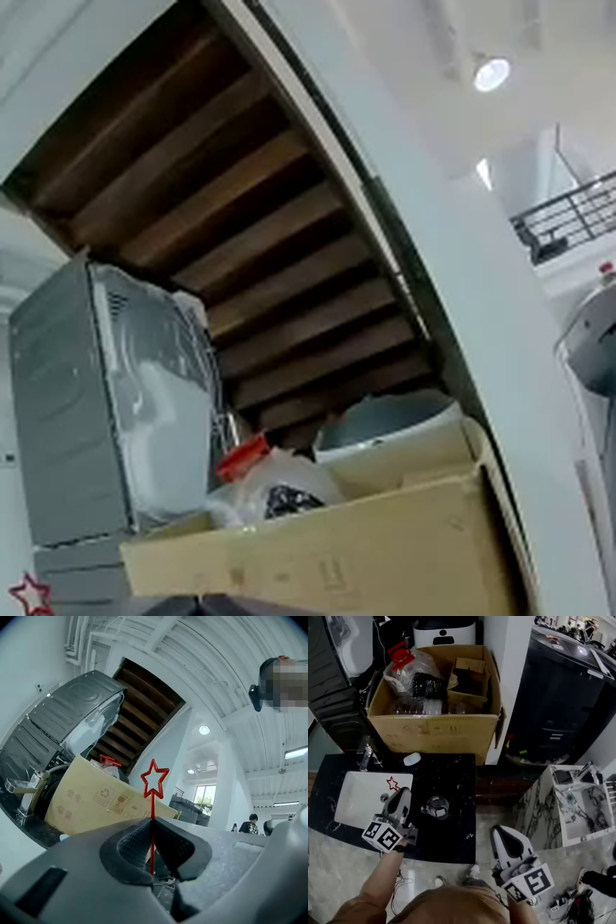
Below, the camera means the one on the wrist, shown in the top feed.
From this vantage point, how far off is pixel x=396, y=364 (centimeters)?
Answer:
Roughly 248.0 cm.
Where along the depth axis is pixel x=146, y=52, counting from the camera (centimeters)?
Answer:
Roughly 153.4 cm.
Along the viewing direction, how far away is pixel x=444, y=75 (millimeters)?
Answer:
Roughly 5052 mm.
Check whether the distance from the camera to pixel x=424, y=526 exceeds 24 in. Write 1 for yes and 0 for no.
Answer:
0
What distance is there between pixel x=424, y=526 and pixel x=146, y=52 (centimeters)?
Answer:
Roughly 183.0 cm.
